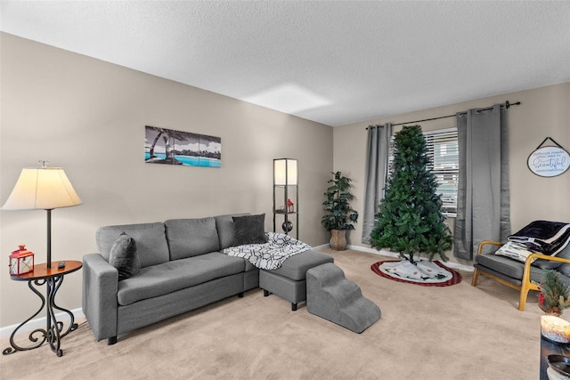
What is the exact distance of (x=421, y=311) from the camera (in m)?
2.79

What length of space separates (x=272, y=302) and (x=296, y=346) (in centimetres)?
89

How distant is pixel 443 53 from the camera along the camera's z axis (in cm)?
274

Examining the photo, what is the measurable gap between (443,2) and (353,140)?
3.67 metres

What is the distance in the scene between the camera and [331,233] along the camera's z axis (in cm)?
559

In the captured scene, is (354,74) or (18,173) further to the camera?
(354,74)

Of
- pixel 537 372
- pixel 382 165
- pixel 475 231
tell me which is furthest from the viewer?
pixel 382 165

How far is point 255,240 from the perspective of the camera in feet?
11.8

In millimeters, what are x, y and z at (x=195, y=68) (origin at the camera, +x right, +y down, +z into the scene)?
(-1026, -1389, 3082)

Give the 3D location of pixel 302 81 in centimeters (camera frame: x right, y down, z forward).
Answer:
(22, -140, 346)

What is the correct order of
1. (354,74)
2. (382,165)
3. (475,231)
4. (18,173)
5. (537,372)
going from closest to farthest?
1. (537,372)
2. (18,173)
3. (354,74)
4. (475,231)
5. (382,165)

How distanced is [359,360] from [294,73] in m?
2.96

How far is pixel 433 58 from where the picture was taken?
2.84 metres

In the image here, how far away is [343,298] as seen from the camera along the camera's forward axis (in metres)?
2.55

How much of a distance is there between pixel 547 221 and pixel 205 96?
15.8 ft

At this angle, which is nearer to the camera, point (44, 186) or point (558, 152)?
point (44, 186)

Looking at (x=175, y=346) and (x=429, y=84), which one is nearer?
(x=175, y=346)

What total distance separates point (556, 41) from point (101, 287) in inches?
180

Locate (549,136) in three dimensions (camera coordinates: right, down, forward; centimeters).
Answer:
(352, -71, 358)

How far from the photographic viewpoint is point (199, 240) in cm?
328

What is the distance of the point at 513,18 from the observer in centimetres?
217

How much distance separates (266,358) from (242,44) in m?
2.73

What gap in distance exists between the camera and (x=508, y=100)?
12.8 feet
